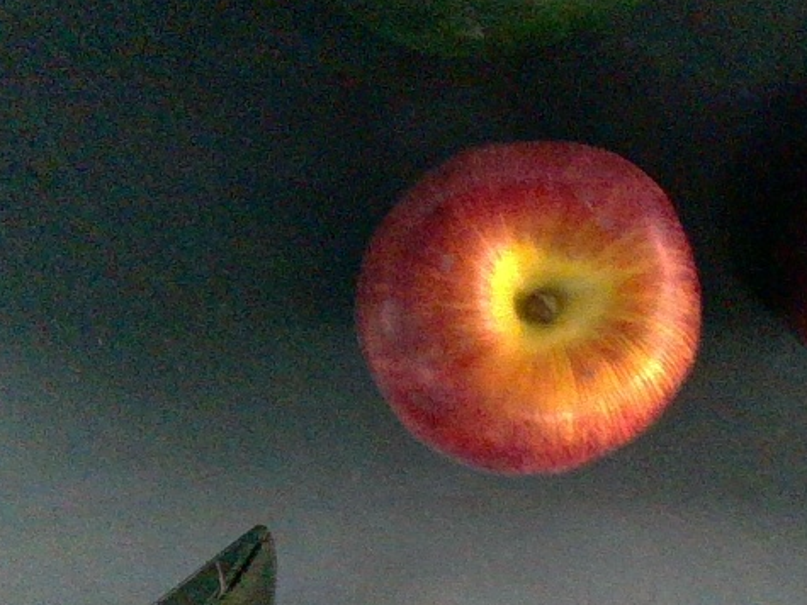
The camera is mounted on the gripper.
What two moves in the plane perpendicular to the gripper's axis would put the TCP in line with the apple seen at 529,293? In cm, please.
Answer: left 0.2 centimetres, up 2.1 centimetres
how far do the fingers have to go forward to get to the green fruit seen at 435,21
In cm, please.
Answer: around 11.4 centimetres
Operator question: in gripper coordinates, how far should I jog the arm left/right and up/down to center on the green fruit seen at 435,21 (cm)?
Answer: left 2.4 centimetres, up 6.9 centimetres
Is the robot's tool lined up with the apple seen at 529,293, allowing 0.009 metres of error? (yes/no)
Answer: no
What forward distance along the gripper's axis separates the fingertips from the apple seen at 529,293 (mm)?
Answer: around 52 millimetres
